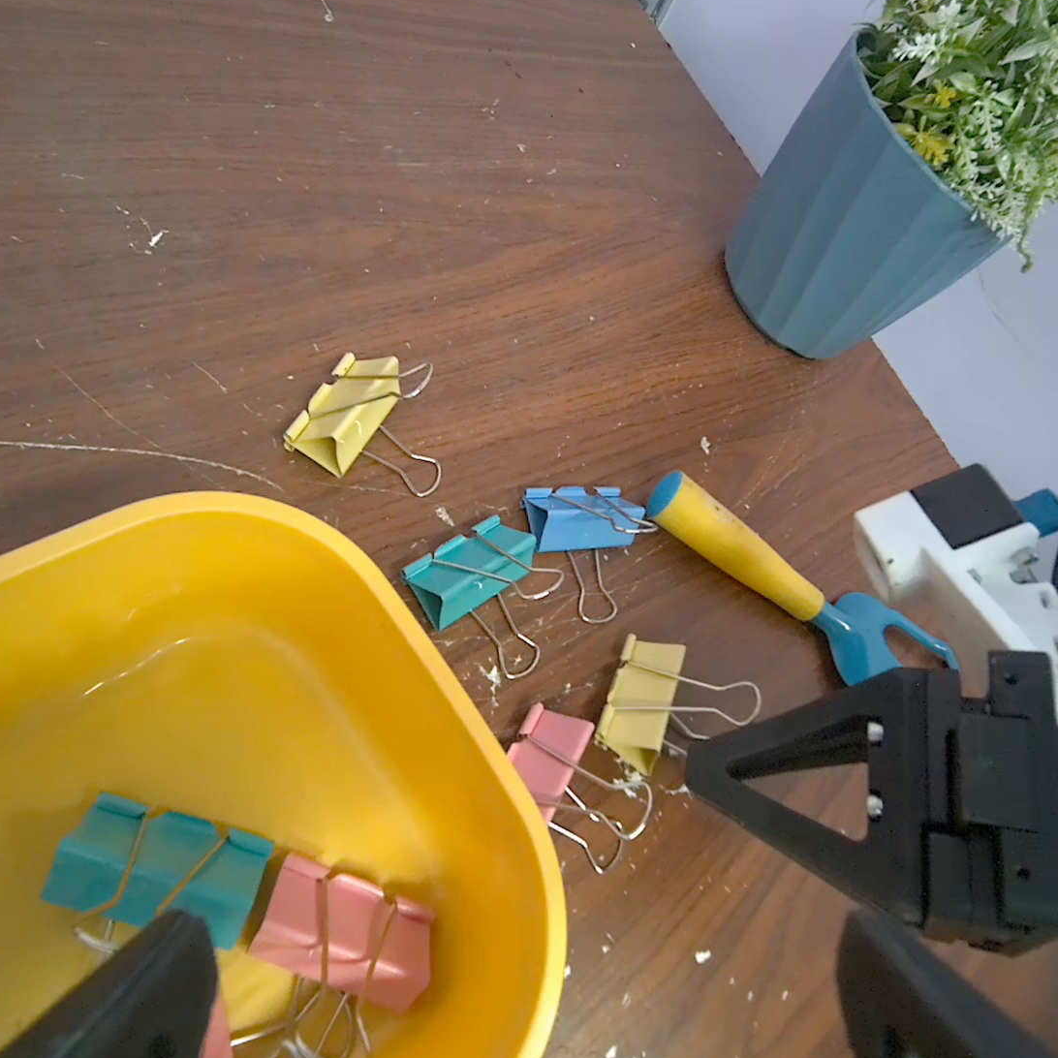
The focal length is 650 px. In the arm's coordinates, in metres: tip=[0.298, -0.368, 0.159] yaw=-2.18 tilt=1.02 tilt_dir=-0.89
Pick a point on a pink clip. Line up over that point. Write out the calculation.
Pink clip: pixel (376, 930)
Where the gripper would land: (347, 923)
Error right in the image ≈ 0.009 m
Error up in the image ≈ -0.001 m
Image right, in the arm's axes = (cos(yaw), sin(yaw)) = (cos(-2.18), sin(-2.18)) = (-0.572, -0.820)
Image up, in the arm's axes = (-sin(yaw), cos(yaw)) = (0.820, -0.572)
Move = error right × image right + error up × image up = 0.009 × (-0.572, -0.820) + (-0.001) × (0.820, -0.572) = (-0.006, -0.007) m
New position = tip + move = (0.298, -0.368) + (-0.006, -0.007) = (0.292, -0.375) m
Distance to move = √((-0.006)² + (-0.007)²) = 0.009 m
Already lined up (within 0.02 m)? 0.009 < 0.02, so yes
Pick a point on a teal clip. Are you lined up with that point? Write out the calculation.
Teal clip: pixel (480, 563)
Where the gripper would land: (347, 923)
Error right in the image ≈ 0.039 m
Error up in the image ≈ 0.119 m
Image right, in the arm's axes = (cos(yaw), sin(yaw)) = (cos(-2.18), sin(-2.18)) = (-0.572, -0.820)
Image up, in the arm's axes = (-sin(yaw), cos(yaw)) = (0.820, -0.572)
Move = error right × image right + error up × image up = 0.039 × (-0.572, -0.820) + 0.119 × (0.820, -0.572) = (0.075, -0.100) m
New position = tip + move = (0.298, -0.368) + (0.075, -0.100) = (0.373, -0.468) m
Distance to move = √(0.075² + (-0.100)²) = 0.125 m
Lined up (within 0.02 m)? 0.125 ≥ 0.02, so no
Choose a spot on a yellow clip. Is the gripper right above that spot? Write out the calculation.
Yellow clip: pixel (351, 405)
Where the gripper would land: (347, 923)
Error right in the image ≈ -0.020 m
Error up in the image ≈ 0.170 m
Image right, in the arm's axes = (cos(yaw), sin(yaw)) = (cos(-2.18), sin(-2.18)) = (-0.572, -0.820)
Image up, in the arm's axes = (-sin(yaw), cos(yaw)) = (0.820, -0.572)
Move = error right × image right + error up × image up = -0.020 × (-0.572, -0.820) + 0.170 × (0.820, -0.572) = (0.151, -0.081) m
New position = tip + move = (0.298, -0.368) + (0.151, -0.081) = (0.449, -0.449) m
Distance to move = √(0.151² + (-0.081)²) = 0.171 m
Lined up (within 0.02 m)? 0.171 ≥ 0.02, so no
